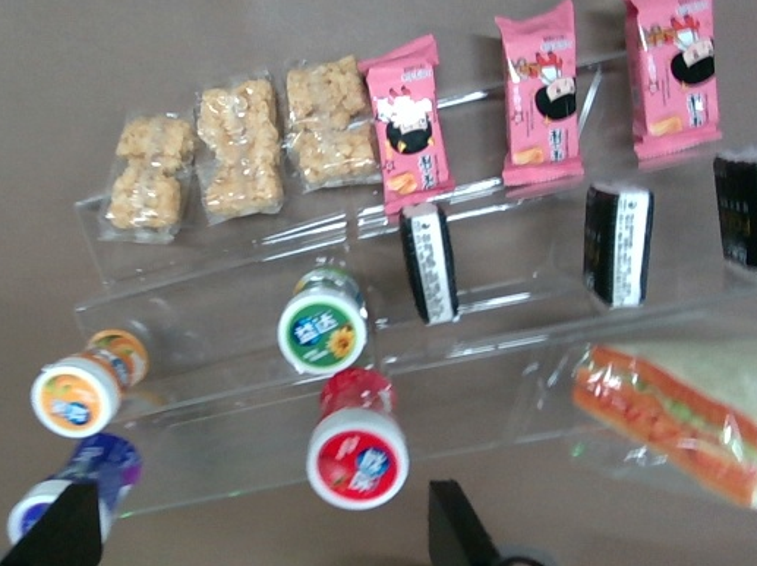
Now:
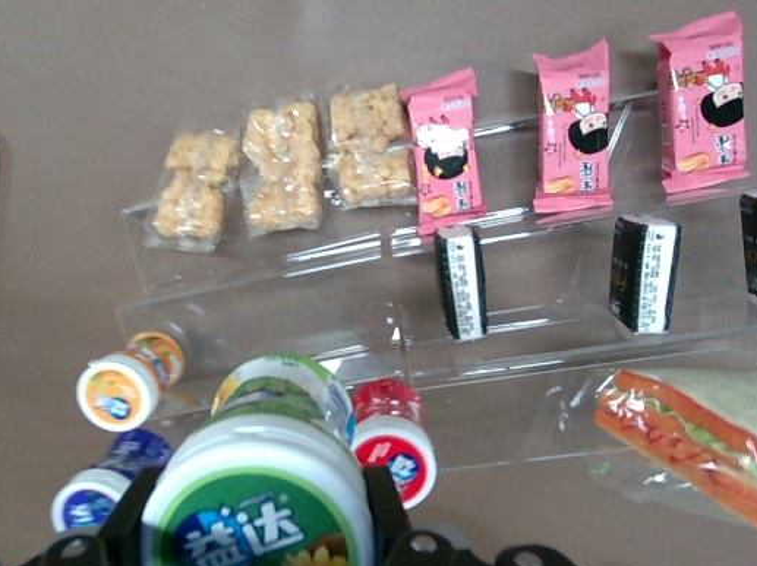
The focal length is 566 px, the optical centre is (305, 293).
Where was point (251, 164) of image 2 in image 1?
[206, 148]
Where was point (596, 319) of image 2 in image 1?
[571, 294]
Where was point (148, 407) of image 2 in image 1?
[109, 410]
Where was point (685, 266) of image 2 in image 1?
[660, 235]
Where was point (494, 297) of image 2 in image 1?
[466, 275]
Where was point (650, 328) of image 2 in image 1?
[625, 301]
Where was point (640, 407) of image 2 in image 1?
[617, 385]
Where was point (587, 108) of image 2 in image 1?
[554, 73]
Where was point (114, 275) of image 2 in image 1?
[72, 271]
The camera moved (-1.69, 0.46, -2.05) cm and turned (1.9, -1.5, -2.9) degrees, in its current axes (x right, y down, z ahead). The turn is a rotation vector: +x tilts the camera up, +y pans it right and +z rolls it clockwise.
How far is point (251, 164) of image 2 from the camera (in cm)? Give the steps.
Match in image 1: (206, 148)
Lens distortion: small
Corrected for the turn = (206, 148) rotated by (-1.9, 1.5, 2.9) degrees = (229, 164)
Shift in x = 229 - 251 = -22 px
Pixels from centre = 229 - 305 = -76 px
Depth = (focal length * move right - pixels from centre * move ahead) / shift = (566 * (-1.69) - (-76) * (-2.05)) / (-22) = (-956.54 - 155.8) / (-22) = -1112.34 / (-22) = 50.6 cm
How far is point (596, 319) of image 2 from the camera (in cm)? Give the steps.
Match in image 1: (571, 294)
Lens distortion: small
Corrected for the turn = (571, 294) rotated by (-1.9, 1.5, 2.9) degrees = (589, 327)
Shift in y = 327 - 319 = 8 px, too small to triangulate
Depth by eye: about 51.1 cm
